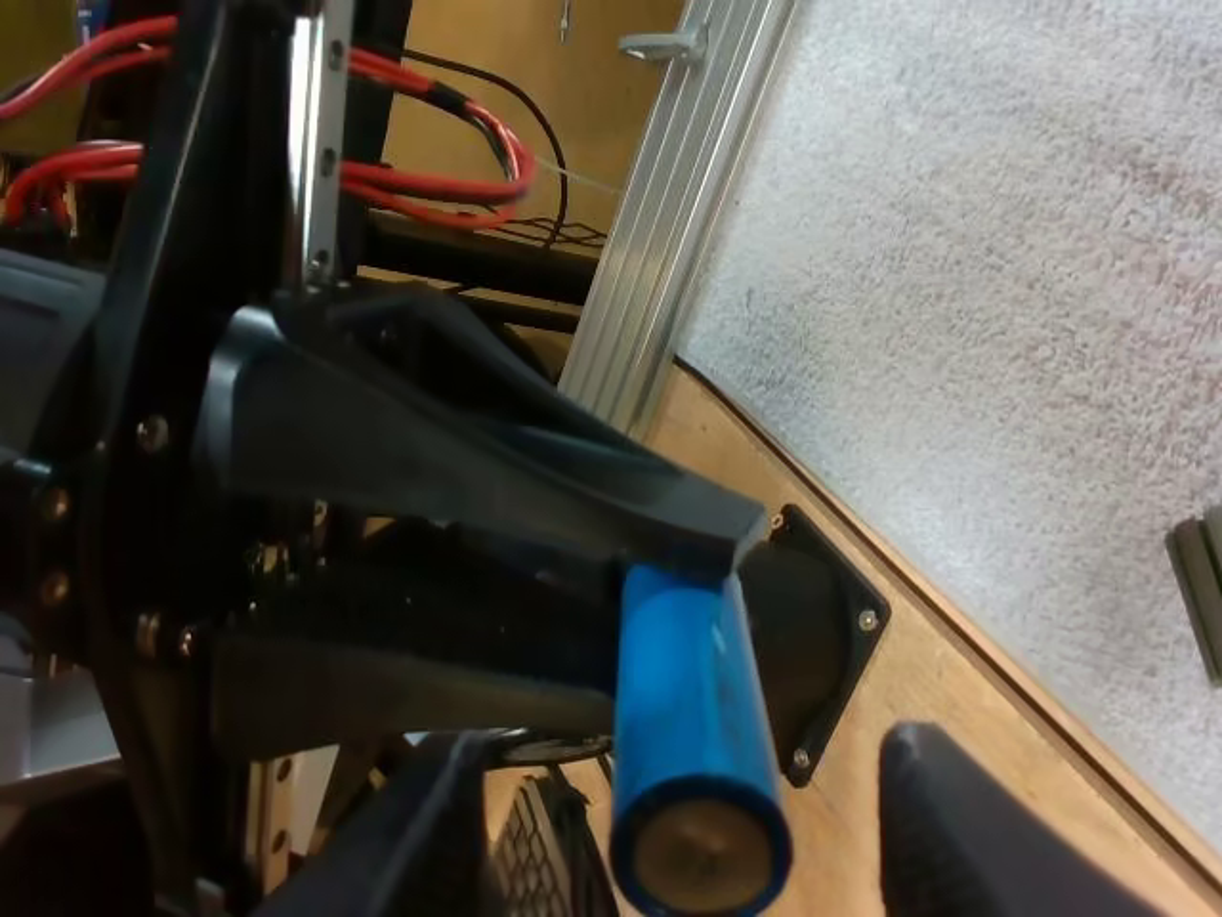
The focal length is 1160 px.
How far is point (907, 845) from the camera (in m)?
0.10
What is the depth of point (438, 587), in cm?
18.4
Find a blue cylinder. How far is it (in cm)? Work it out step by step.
Position in the image: (701, 845)
Edges: (615, 741), (772, 741)
Size in the image = 772 - 615 = 157 px
True size ≈ 1.7 cm
Depth = focal length * true size / size in the image = 1160 * 1.7 / 157 = 12.6 cm
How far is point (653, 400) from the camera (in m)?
0.61
